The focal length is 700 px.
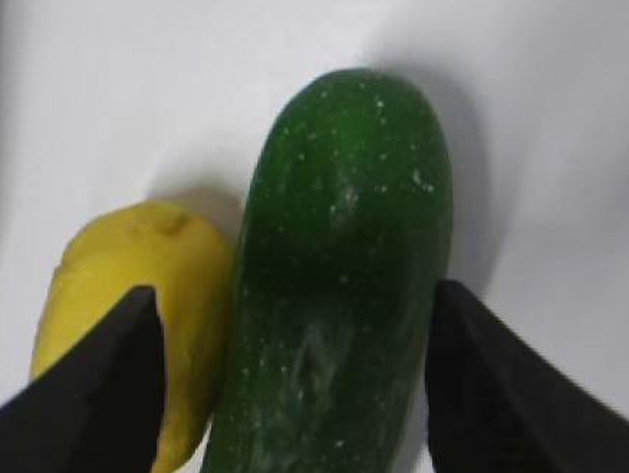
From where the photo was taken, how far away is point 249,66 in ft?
0.59

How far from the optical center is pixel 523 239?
16.8cm

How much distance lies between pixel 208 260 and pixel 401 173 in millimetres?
51

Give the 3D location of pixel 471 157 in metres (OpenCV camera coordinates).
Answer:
(0.037, -0.019, 0.167)

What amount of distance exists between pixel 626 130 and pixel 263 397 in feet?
0.32

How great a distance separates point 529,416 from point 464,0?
0.11m

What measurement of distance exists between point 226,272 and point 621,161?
9.1 cm

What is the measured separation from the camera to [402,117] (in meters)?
0.13

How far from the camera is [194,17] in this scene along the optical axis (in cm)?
18.0

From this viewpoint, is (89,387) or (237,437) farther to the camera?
(237,437)

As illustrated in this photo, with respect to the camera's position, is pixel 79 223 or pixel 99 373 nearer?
pixel 99 373

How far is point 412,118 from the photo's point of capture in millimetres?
135

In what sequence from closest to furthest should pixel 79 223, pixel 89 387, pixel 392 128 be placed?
pixel 89 387, pixel 392 128, pixel 79 223

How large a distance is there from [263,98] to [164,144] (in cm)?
3.3

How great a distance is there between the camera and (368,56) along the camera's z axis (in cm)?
16.9

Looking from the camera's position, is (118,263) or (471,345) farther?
(118,263)

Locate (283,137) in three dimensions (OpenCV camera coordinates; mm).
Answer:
(-6, -20, 138)

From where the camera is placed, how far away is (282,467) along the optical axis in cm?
14.2

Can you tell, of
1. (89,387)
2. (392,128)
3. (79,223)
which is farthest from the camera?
(79,223)

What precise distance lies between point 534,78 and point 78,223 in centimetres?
13.3

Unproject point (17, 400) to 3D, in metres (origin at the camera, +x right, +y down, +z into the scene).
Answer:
(-0.034, 0.019, 0.083)

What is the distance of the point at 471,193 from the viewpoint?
0.17 meters

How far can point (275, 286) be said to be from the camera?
0.451 feet
